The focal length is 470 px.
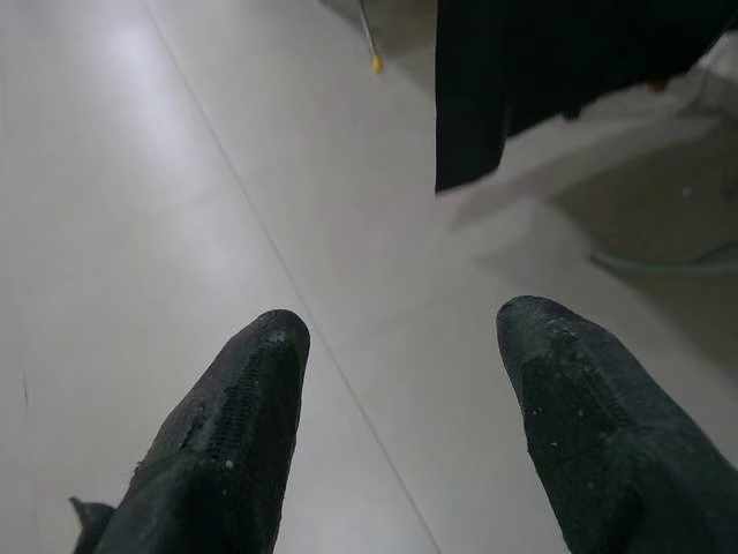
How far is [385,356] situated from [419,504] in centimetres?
25.6

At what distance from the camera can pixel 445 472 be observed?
764mm

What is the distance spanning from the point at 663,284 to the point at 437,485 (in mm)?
573

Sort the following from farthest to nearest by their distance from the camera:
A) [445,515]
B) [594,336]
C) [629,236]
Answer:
1. [629,236]
2. [445,515]
3. [594,336]

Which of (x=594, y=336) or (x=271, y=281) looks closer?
(x=594, y=336)

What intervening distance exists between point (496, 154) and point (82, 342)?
0.865 meters

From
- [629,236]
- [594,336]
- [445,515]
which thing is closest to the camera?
[594,336]

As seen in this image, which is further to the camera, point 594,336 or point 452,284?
point 452,284

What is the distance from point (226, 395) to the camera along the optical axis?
0.068 m

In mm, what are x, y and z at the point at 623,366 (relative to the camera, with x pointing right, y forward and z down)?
(36, 69, 13)

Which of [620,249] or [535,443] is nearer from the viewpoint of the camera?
[535,443]

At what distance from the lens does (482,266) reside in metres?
0.952

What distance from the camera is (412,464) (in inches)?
30.50

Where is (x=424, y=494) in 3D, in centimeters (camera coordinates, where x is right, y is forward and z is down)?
(8.1, 74.9, 34.7)

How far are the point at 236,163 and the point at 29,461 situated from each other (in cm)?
75.6

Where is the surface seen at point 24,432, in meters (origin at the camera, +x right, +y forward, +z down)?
(-0.627, 0.843, 0.280)

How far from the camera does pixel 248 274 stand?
3.262 feet

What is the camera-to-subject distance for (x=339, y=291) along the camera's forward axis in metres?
0.952

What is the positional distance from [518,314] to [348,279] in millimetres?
877

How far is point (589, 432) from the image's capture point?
0.210ft

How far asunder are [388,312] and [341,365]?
136 mm

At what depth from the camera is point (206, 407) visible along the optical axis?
66 mm

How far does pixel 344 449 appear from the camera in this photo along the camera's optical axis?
79.5 cm
